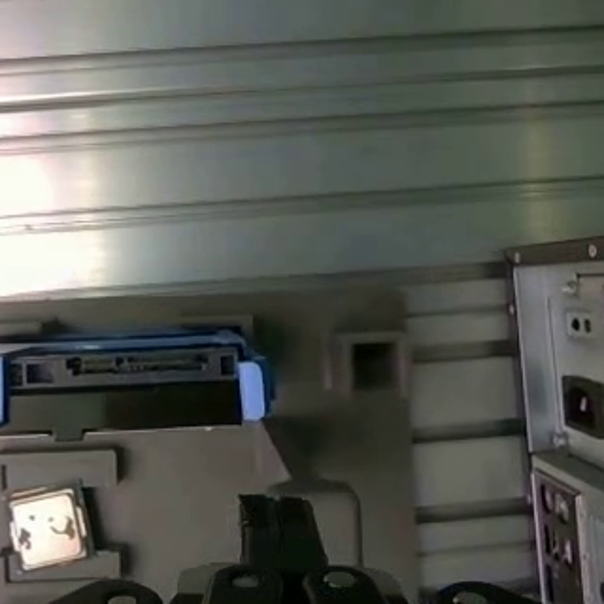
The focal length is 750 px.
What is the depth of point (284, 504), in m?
0.152
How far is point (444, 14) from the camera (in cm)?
38.5
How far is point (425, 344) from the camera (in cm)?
37.5
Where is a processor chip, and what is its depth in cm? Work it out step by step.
Position in the image: (48, 523)
Edge pixels: (9, 534), (85, 519)
Size in pixels = √((85 - 9)² + (534 - 519)²) = 77 px
Physical size ≈ 3.6 cm
Distance = focal length · physical size / size in pixels = 750 · 3.6 / 77 = 35.1 cm
